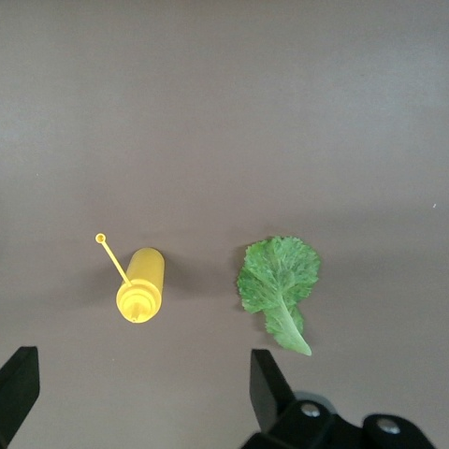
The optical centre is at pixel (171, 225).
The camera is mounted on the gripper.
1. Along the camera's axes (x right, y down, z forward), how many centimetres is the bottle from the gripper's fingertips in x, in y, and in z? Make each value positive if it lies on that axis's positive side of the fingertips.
[-2.1, 0.3, 21.0]
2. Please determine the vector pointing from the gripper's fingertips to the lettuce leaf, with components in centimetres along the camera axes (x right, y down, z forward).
[15.8, 2.4, 33.2]
